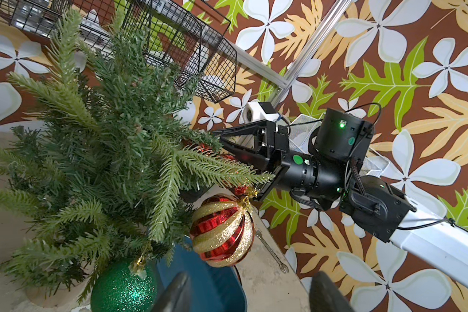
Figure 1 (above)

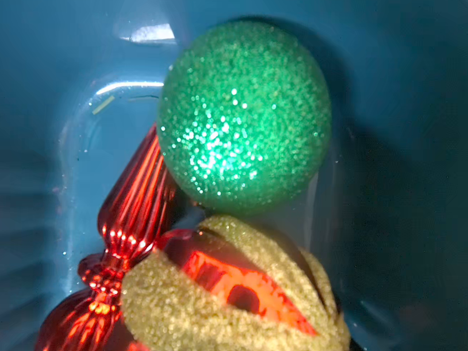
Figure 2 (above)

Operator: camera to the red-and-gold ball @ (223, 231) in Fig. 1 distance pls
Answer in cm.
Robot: 24.1 cm.
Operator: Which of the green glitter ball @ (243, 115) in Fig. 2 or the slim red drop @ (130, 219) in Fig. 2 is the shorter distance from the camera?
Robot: The green glitter ball.
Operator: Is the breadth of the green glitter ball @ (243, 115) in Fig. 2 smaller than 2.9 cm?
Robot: No.
